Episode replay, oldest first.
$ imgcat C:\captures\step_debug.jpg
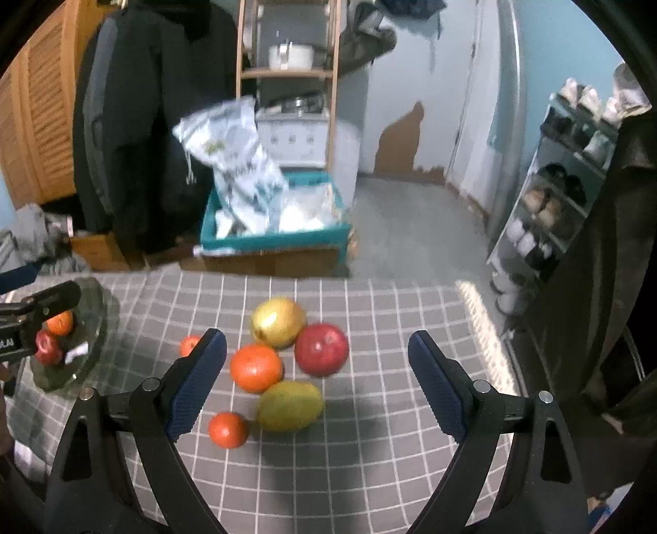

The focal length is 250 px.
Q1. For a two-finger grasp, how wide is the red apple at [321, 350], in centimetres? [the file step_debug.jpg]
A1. 6.9 centimetres

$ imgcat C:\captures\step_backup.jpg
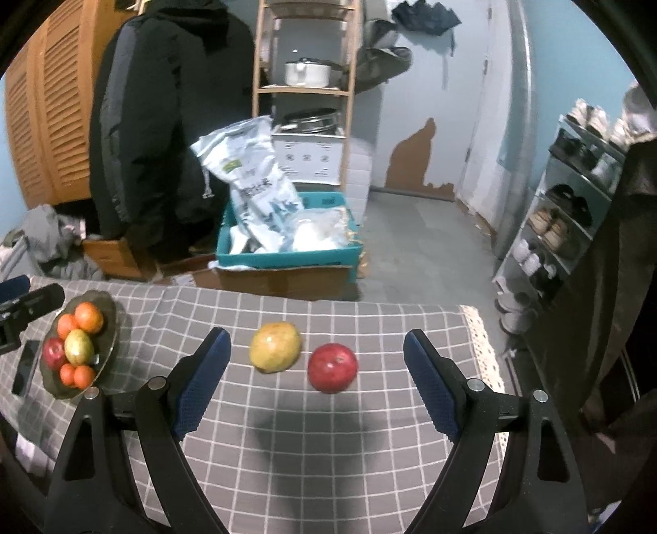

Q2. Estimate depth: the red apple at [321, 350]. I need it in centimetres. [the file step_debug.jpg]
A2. 29.2 centimetres

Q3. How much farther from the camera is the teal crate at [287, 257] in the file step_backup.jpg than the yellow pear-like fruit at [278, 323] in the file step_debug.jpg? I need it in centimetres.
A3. 27.1 centimetres

